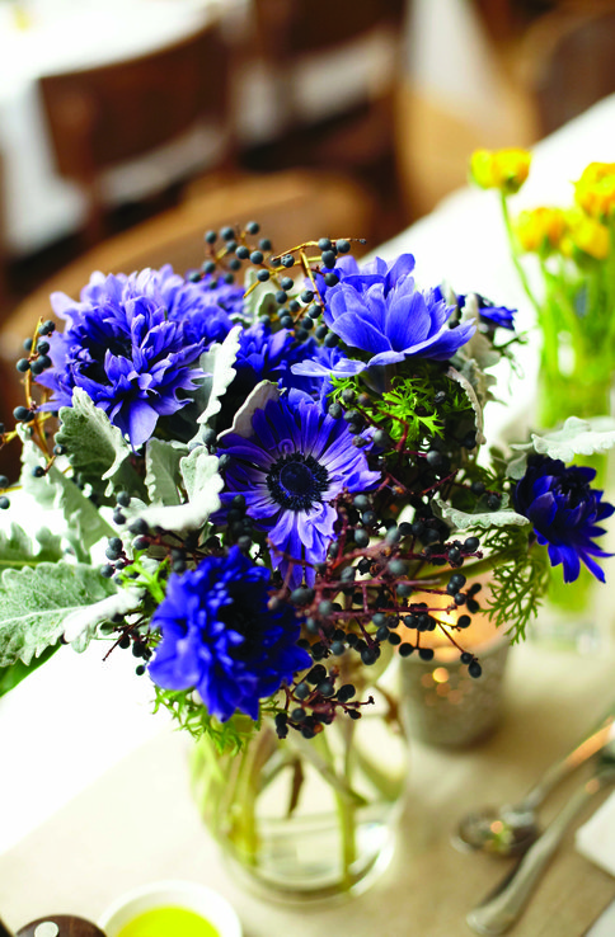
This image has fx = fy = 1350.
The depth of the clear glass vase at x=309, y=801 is 68.8 cm.
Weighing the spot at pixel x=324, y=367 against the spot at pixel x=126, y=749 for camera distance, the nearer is the spot at pixel x=324, y=367.
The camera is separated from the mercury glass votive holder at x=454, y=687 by 71.6 cm.
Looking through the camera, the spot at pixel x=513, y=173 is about 67.9 cm away.
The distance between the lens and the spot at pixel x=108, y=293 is 56.6 cm.
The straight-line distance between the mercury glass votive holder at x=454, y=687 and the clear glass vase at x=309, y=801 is 9.8 cm.
